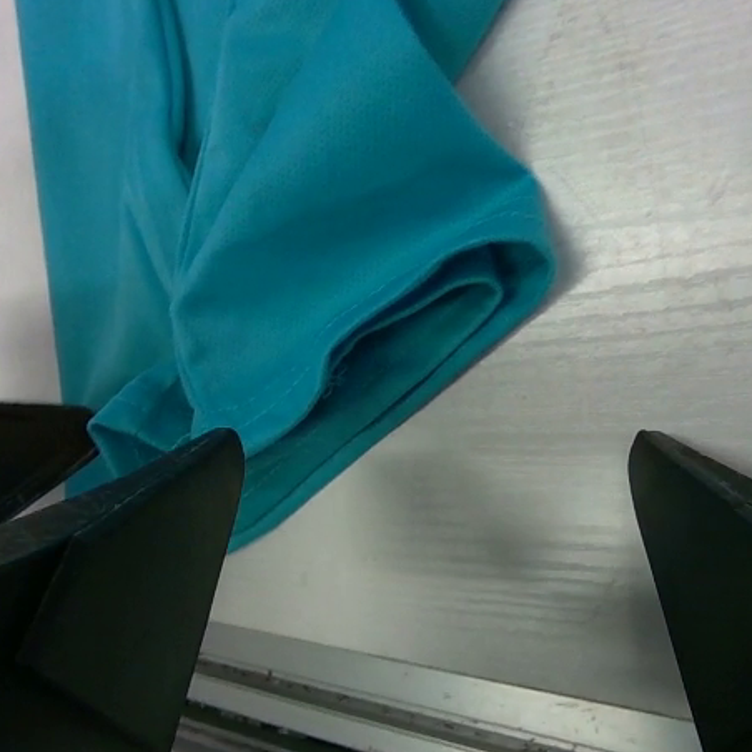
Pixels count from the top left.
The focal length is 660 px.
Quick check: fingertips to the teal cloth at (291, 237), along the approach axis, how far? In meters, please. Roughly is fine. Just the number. 0.06
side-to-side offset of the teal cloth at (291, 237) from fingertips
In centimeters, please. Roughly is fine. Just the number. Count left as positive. 4
